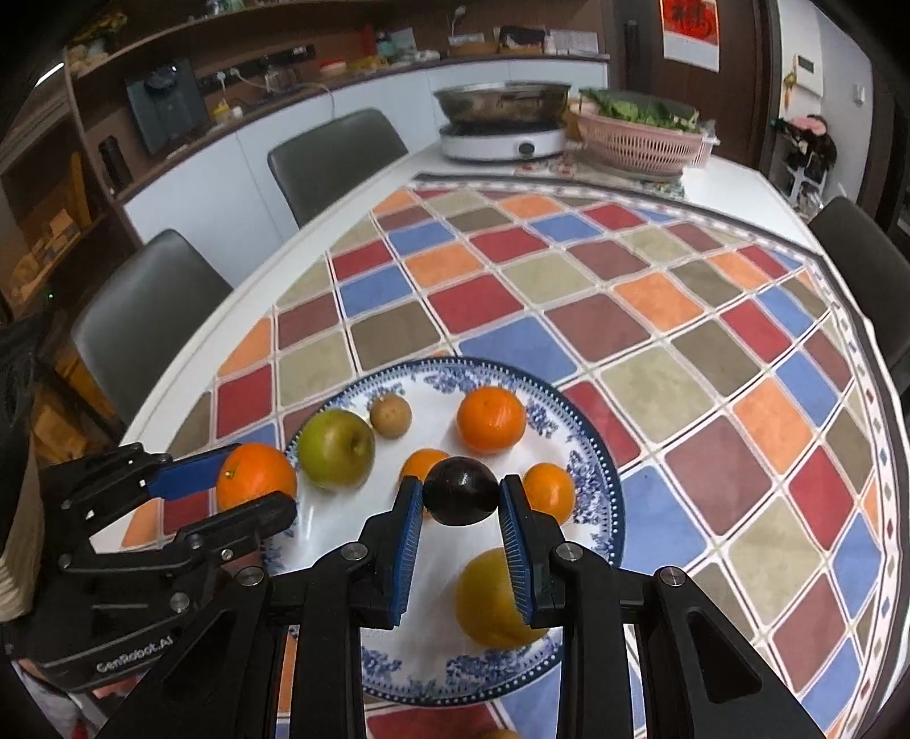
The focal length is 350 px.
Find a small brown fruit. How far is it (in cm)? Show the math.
Position in the image: (390, 411)
Opposite edges: (378, 398), (403, 434)
Size in pixels = √((403 - 378)² + (434 - 398)²) = 44 px
Actual size ≈ 2.7 cm
Depth = focal length · actual size / size in pixels = 350 · 2.7 / 44 = 21.5 cm
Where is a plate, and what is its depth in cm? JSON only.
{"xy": [425, 663], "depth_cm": 13.7}
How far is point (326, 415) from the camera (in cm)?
19.1
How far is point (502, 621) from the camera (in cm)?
12.0
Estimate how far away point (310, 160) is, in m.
0.598
